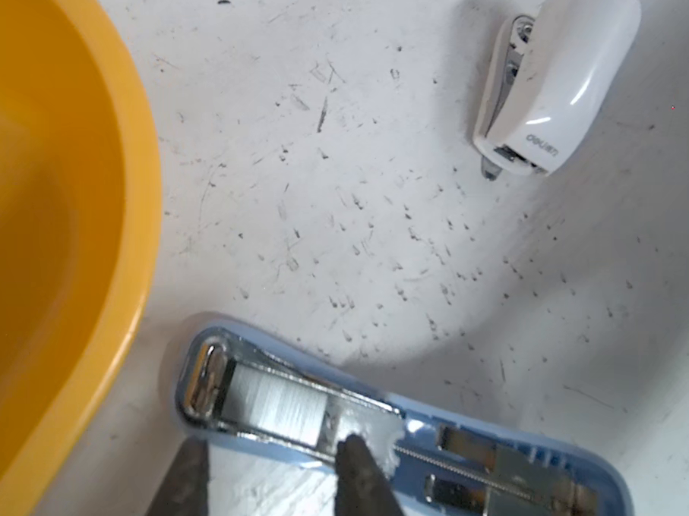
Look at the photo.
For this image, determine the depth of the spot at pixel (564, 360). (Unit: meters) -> 0.188 m.
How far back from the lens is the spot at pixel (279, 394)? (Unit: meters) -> 0.133 m.
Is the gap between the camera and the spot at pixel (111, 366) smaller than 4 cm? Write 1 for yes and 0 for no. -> 0
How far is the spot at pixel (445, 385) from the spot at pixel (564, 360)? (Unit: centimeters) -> 4.5 cm.
